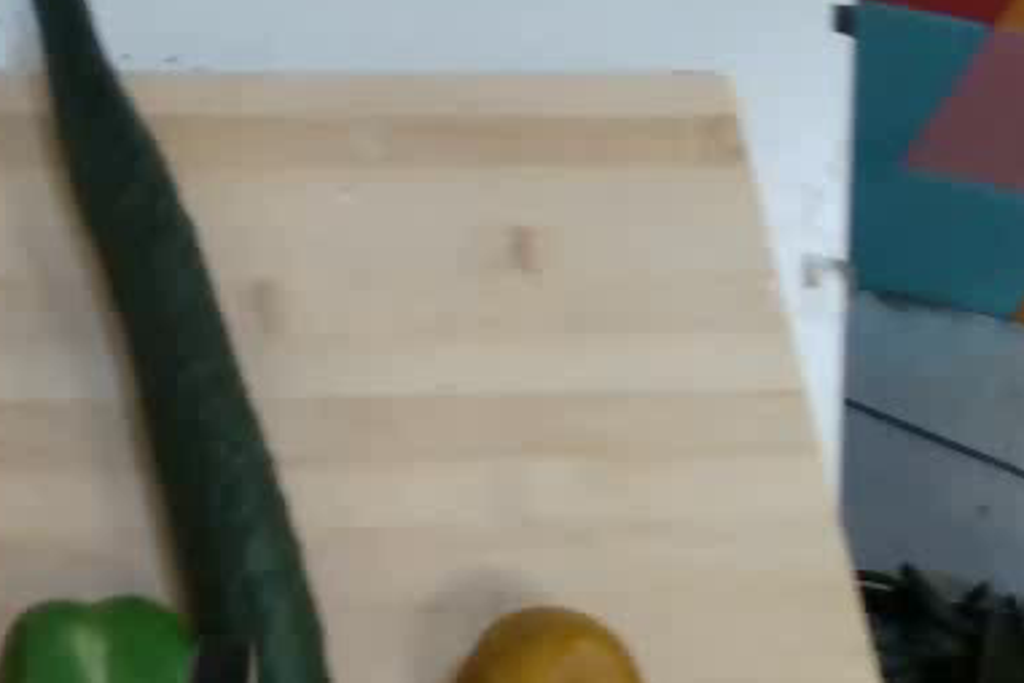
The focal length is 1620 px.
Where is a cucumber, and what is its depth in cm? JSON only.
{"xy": [237, 552], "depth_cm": 48.6}
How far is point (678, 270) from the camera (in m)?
0.592
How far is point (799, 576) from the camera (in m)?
0.539
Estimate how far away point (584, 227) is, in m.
0.599
